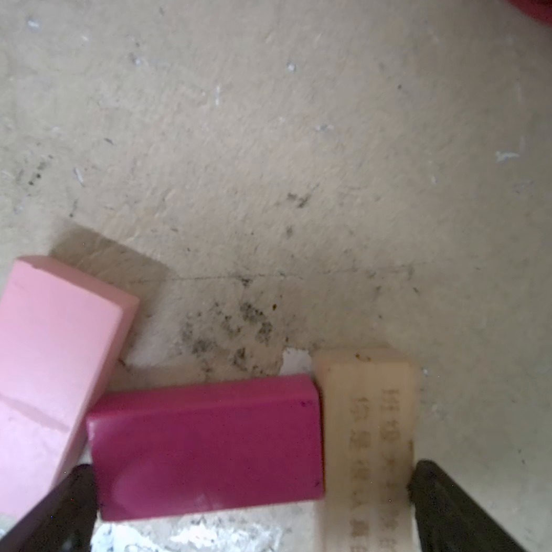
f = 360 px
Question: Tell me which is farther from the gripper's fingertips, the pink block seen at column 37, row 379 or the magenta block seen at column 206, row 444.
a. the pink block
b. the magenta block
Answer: a. the pink block

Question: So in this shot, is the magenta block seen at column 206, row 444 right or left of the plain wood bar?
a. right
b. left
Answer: b. left

